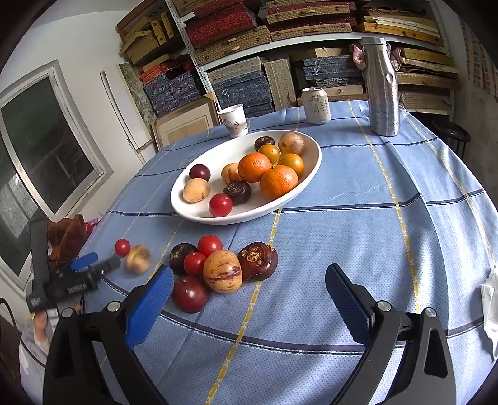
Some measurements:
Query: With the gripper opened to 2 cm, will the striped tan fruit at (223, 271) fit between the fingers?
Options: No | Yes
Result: No
